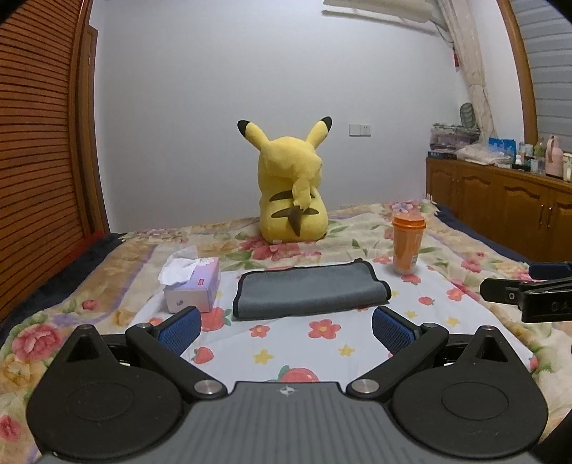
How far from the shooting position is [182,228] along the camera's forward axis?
3.628 ft

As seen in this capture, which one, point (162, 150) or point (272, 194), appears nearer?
point (272, 194)

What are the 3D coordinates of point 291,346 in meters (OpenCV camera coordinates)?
(0.003, 0.155, 0.397)

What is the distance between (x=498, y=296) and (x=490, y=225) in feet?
5.205

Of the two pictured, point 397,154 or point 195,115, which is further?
point 397,154

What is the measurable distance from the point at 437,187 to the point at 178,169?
1.962 meters

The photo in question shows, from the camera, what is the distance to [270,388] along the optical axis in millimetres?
60

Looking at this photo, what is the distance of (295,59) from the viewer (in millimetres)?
1549

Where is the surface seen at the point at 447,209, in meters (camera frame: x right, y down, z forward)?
(0.766, -0.185, 1.119)

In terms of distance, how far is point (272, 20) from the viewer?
55.60 inches

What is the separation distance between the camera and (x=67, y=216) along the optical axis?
68.3cm

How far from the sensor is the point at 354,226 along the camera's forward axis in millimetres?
1009

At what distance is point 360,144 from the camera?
1823 mm

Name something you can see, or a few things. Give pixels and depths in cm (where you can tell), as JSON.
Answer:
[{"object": "tissue box", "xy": [193, 286], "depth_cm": 48.3}, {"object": "slatted wooden door", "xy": [39, 161]}, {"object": "orange cup", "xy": [407, 243], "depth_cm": 57.1}, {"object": "yellow plush toy", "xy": [291, 189], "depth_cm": 86.2}, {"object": "flowered sheet", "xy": [321, 343], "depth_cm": 40.2}, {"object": "grey towel", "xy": [309, 291], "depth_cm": 52.7}]

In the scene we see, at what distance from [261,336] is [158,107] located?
1.824m

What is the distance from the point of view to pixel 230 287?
59.1cm

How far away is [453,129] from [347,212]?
1233 millimetres

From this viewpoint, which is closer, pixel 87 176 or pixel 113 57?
pixel 87 176
